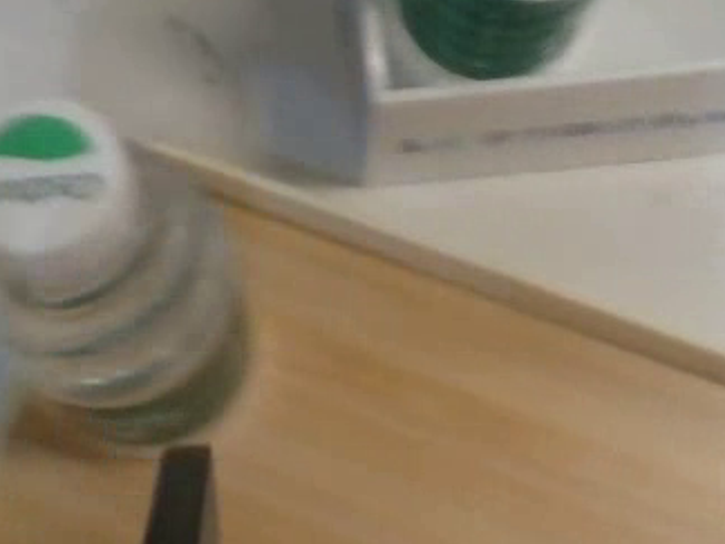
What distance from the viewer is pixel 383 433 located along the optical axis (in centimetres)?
42.1

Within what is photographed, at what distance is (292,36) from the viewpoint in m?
0.456

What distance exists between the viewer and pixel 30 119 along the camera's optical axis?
248 mm

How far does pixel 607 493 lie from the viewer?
0.420 meters

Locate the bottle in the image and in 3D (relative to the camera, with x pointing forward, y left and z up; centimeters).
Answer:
(92, 278), at (26.1, 5.3, -0.1)

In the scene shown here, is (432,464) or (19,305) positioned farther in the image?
(432,464)

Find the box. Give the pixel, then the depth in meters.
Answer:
(663, 97), 0.393 meters

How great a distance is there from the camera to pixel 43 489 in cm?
41.1

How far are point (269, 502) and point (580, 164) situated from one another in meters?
0.149

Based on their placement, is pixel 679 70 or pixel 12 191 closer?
pixel 12 191

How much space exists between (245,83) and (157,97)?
3.0 cm

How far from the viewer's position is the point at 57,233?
0.243 m

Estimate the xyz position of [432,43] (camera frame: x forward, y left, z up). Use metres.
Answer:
(0.408, -0.021, 0.069)

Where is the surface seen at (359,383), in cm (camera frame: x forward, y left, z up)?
(42.4, 0.1, -3.5)

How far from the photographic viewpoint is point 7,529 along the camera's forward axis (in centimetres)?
40.8

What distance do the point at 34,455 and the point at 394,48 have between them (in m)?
0.173

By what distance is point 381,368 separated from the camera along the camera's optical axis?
1.398ft

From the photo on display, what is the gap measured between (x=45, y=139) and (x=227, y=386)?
140 millimetres

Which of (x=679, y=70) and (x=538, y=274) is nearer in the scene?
(x=679, y=70)
